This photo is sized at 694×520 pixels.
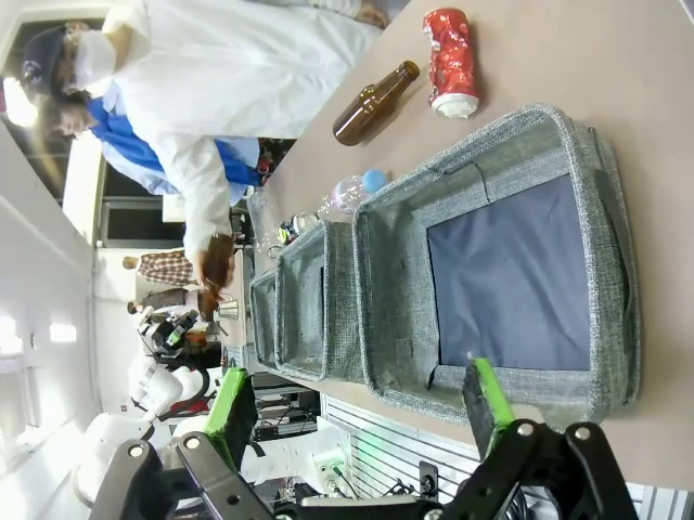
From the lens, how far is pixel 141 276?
5031 mm

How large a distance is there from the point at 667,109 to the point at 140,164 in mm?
1356

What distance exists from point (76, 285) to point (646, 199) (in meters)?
5.332

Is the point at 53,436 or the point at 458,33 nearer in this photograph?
the point at 458,33

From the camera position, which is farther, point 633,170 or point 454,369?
point 454,369

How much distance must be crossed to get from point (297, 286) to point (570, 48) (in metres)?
0.631

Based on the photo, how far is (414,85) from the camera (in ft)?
1.596

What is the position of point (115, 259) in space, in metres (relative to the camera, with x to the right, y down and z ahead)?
(-3.448, -0.128, 5.114)

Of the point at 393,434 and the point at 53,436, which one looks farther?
the point at 53,436

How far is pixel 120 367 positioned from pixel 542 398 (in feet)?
18.569

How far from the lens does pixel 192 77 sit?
0.745m

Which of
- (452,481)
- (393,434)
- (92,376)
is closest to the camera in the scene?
(452,481)

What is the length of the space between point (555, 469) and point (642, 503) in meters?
0.411

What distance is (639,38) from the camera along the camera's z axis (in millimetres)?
204

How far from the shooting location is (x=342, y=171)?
0.700 metres

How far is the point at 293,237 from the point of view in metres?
0.836

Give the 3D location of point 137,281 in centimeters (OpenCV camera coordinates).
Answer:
(-304.8, 18.9, 511.2)

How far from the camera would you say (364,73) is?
61.3 cm

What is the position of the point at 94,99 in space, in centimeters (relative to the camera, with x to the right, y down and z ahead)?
(-86.9, -58.1, 105.8)

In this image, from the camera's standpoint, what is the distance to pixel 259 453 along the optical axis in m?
0.909

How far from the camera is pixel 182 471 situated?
0.297 feet

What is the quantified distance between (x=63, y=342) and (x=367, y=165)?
4.310 meters

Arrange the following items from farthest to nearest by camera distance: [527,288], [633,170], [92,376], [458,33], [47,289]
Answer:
[92,376]
[47,289]
[458,33]
[527,288]
[633,170]
